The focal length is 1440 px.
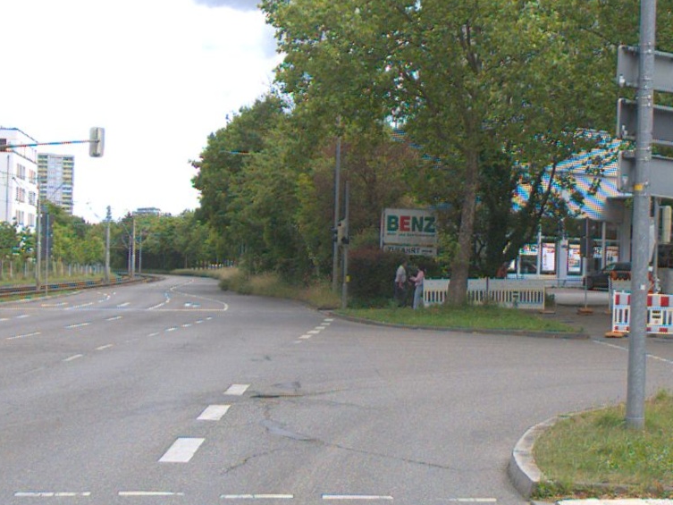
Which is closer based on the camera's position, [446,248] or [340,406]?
[340,406]

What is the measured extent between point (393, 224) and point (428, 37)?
46.9ft

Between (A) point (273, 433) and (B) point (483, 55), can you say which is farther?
(B) point (483, 55)

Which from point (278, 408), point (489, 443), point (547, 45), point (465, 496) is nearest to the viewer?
point (465, 496)

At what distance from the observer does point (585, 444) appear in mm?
11495

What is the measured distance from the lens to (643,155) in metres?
13.0

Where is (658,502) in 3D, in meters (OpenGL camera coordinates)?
(2.15, -1.59, -9.60)

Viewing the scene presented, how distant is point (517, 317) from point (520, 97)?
5.84m

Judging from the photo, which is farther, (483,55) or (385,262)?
(385,262)

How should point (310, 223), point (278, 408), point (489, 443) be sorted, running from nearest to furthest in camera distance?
1. point (489, 443)
2. point (278, 408)
3. point (310, 223)

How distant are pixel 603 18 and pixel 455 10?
619 centimetres

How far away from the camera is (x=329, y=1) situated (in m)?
45.9

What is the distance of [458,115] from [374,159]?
27.7 ft

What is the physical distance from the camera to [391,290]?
5271 centimetres

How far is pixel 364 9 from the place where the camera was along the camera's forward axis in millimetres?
42769

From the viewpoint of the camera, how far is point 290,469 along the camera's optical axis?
11.2 meters

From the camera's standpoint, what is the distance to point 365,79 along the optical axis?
41.6 meters

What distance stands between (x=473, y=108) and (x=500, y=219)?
26.6ft

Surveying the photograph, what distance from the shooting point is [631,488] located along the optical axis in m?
9.90

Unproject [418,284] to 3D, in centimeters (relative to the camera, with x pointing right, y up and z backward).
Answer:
(280, -105, -4917)

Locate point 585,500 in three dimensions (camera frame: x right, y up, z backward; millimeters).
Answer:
(1688, -1593, -9730)

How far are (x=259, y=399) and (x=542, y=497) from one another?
7.50m

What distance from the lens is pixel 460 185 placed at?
4548cm
